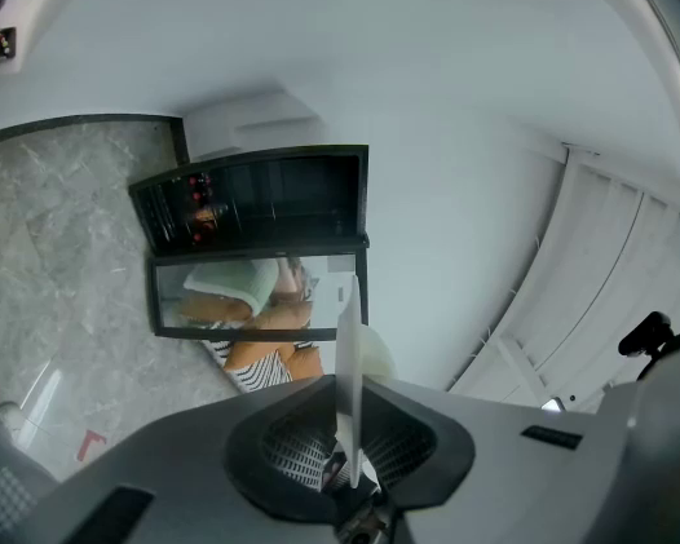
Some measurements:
Q: With the spot at (424, 305) as zero, what's the depth of the spot at (405, 341)?
A: My estimate is 0.31 meters.
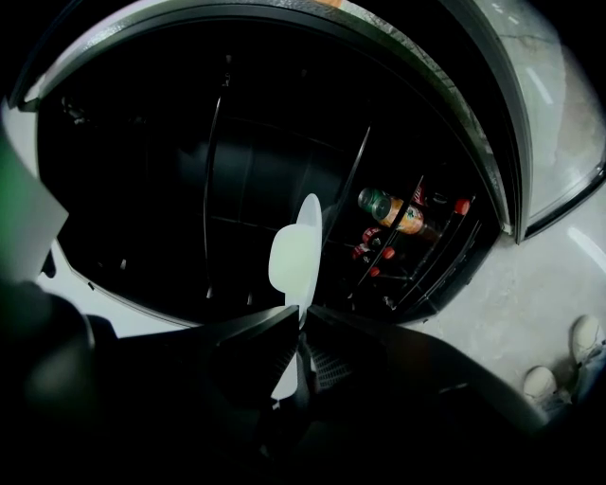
Q: With the spot at (208, 218) as zero, what's the depth of the spot at (317, 165)?
A: My estimate is 0.18 meters.
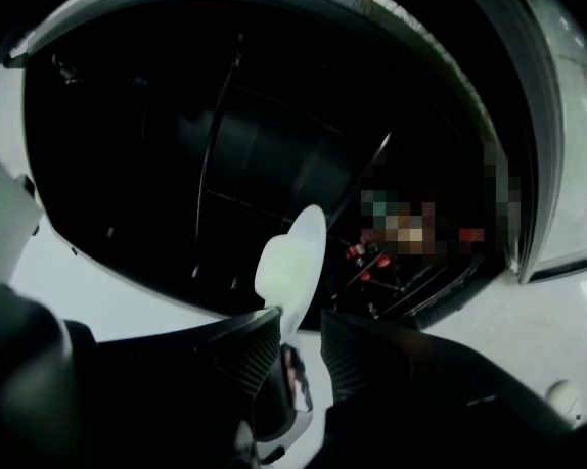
Q: With the spot at (175, 328) as zero, what's the depth of the spot at (336, 207)?
A: My estimate is 0.23 meters.
